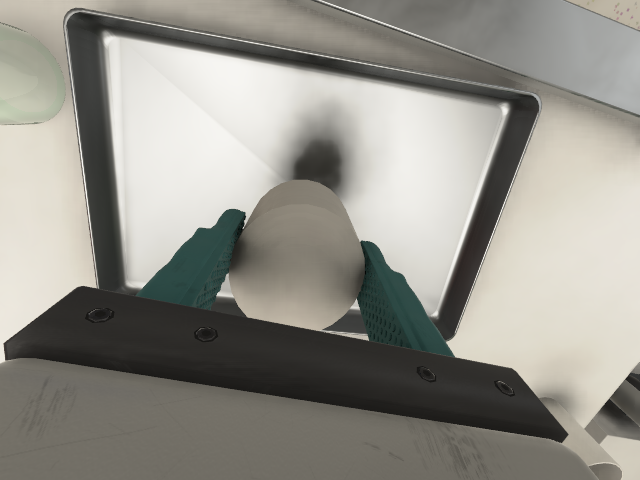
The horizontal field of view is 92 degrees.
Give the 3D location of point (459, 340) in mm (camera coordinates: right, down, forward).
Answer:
(154, 111, 343)

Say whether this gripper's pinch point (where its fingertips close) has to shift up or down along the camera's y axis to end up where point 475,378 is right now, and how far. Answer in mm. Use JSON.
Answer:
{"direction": "down", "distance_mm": 31}

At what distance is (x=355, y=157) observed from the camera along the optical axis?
257 millimetres

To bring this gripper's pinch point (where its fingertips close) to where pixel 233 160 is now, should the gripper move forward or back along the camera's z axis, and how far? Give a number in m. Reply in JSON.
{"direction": "forward", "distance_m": 0.068}

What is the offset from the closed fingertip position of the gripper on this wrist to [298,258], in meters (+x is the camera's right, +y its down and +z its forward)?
(0.001, 0.006, -0.036)

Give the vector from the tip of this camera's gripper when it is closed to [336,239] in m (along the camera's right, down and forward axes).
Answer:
(0.020, -0.003, -0.039)

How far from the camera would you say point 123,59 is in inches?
8.77

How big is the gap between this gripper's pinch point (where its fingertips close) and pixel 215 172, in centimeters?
11.8

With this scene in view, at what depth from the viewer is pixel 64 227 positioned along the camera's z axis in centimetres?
27.1

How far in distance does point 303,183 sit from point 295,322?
8.2 centimetres

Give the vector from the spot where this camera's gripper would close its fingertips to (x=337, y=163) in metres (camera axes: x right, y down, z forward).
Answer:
(0.026, -0.066, 0.073)

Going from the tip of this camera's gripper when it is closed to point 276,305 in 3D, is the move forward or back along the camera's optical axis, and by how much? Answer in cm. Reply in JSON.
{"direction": "back", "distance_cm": 2.6}

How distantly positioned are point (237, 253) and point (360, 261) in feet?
0.199

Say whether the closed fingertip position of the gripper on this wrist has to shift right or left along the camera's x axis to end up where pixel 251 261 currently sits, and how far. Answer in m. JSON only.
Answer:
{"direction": "left", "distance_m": 0.021}

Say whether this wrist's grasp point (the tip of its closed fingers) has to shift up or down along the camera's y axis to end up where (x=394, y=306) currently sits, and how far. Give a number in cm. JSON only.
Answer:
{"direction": "down", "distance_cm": 2.3}

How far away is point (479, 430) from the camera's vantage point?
6.1 centimetres

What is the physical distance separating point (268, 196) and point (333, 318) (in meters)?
0.079

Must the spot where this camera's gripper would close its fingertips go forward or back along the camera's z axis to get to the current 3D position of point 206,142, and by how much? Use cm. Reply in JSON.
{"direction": "forward", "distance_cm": 6.1}

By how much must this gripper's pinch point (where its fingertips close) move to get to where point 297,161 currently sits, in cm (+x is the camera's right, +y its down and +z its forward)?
(-0.7, -6.7, 7.1)

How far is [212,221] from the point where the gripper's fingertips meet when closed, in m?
0.120
